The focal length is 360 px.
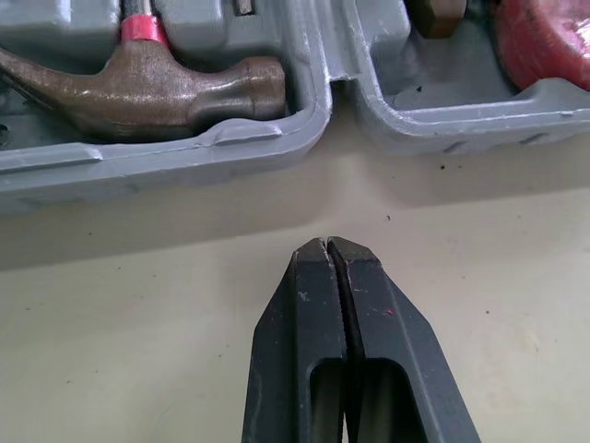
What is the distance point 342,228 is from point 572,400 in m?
0.080

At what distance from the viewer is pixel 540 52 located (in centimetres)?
10.2

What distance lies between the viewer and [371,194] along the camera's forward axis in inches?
4.15

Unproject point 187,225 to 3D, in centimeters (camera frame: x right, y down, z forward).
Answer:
(-3.0, 0.0, 10.0)

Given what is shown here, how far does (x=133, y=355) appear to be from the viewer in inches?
3.68

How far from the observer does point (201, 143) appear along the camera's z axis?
8.5cm

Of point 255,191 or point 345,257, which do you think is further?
point 255,191

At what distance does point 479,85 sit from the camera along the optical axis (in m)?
0.107

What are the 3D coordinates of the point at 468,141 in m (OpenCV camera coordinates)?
(0.048, -0.023, 0.100)

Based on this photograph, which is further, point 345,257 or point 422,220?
point 422,220

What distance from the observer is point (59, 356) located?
0.302 ft

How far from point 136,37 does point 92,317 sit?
0.238ft

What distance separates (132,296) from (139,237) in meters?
0.016

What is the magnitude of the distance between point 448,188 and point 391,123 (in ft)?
0.107

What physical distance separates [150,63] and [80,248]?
52 mm

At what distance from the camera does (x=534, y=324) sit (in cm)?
10.3

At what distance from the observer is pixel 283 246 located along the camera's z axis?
10.0 centimetres

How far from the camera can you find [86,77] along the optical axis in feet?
0.280

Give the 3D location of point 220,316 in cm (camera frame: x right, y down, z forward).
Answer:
(-2.0, 2.5, 9.7)

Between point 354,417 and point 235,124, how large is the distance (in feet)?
0.218
